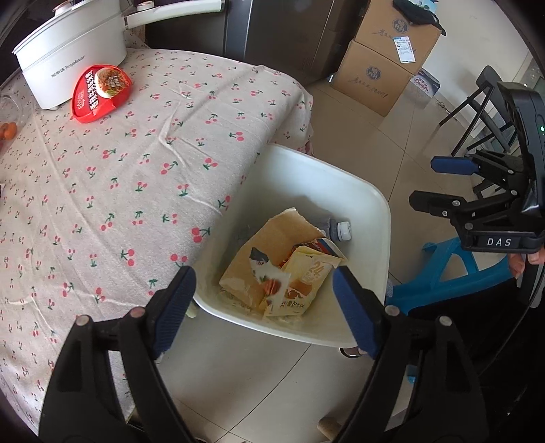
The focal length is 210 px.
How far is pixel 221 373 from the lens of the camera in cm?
34.9

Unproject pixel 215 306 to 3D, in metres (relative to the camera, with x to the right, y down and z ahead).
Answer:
(-0.046, 0.088, 0.183)

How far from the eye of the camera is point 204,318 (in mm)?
397

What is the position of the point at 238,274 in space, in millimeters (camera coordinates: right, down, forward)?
(-41, 96, 324)

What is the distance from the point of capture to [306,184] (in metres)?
0.311

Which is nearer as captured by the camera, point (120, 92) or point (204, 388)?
point (120, 92)

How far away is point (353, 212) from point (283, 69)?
0.506 meters

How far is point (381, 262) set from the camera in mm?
228

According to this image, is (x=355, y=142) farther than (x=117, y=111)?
Yes

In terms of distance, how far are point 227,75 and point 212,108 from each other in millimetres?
90

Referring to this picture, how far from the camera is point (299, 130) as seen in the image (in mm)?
309

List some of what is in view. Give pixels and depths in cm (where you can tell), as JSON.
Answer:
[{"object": "red noodle lid", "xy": [100, 94]}, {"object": "blue stool", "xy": [450, 269]}, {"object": "white-capped bottle", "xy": [342, 230], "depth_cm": 32.7}, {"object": "white bin", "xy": [382, 211], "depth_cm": 26.5}, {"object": "white electric pot", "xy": [72, 51]}, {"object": "yellow bread wrapper", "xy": [307, 273], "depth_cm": 33.2}]

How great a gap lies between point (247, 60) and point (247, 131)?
337mm

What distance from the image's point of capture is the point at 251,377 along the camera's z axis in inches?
13.94

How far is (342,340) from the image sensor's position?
0.181m

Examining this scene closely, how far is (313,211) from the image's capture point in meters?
0.354

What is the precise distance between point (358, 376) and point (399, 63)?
1162 mm

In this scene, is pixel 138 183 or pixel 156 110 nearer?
pixel 138 183
